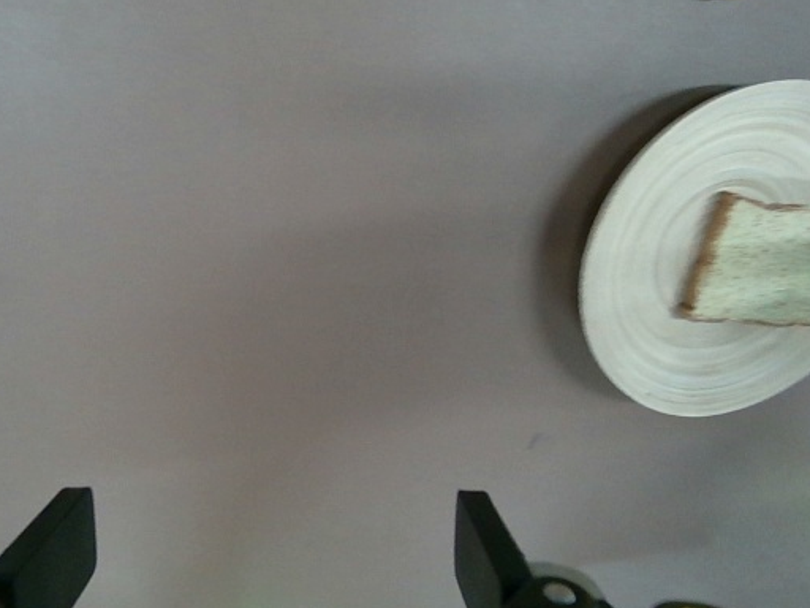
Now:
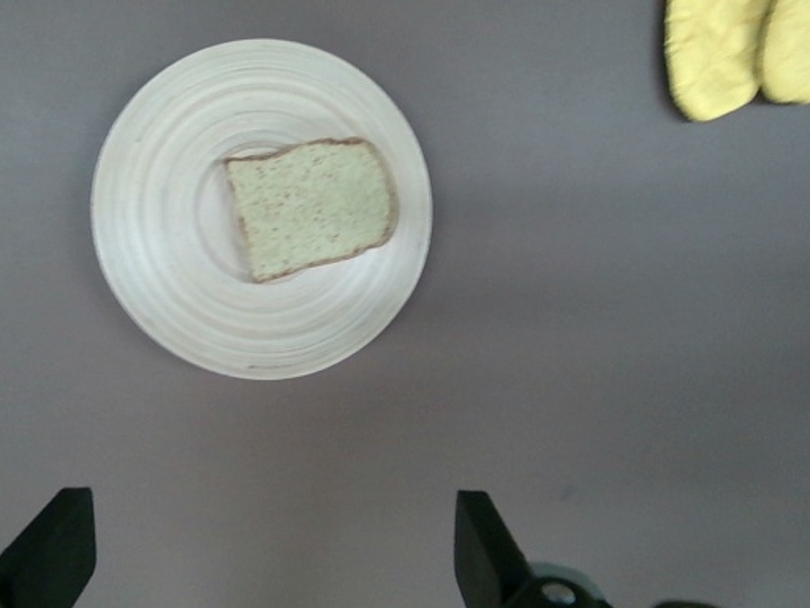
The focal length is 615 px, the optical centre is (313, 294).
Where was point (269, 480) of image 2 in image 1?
[197, 437]
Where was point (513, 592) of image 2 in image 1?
on the gripper
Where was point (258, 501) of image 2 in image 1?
[185, 460]
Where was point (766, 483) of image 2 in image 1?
[750, 423]
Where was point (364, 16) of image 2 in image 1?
out of view
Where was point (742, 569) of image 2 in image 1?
[715, 508]
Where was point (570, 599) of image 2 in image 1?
on the gripper
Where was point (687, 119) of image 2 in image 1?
out of view
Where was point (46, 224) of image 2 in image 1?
out of view
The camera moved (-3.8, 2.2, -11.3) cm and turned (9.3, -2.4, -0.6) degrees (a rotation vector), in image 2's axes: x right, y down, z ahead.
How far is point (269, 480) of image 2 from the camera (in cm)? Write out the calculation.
In image 1: (197, 437)
Lens distortion: small
Corrected for the turn = (197, 437) rotated by (-9.3, 2.4, 0.6) degrees = (216, 545)
Parallax in y = 545 − 480 = 65 px
Pixels from centre = 545 − 294 = 251 px
Depth = (focal length × move down − pixels from centre × move ahead) ÷ parallax = (615 × 2.2 − 251 × (-11.3)) ÷ 65 = (1353 − (-2836.3)) ÷ 65 = 4189.3 ÷ 65 = 64.5 cm
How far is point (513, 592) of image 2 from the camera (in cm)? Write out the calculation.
In image 1: it moves with the camera, so can't triangulate
Estimated depth ≈ 11.1 cm
